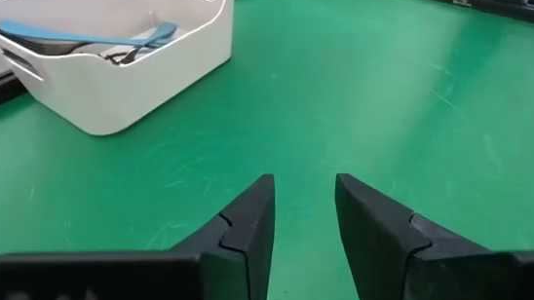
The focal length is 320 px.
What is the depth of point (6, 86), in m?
0.294
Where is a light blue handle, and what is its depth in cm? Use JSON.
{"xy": [15, 28], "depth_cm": 26.7}
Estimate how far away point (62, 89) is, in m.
0.232
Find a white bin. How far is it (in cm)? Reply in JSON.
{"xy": [101, 94], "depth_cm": 23.9}
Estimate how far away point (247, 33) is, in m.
0.405
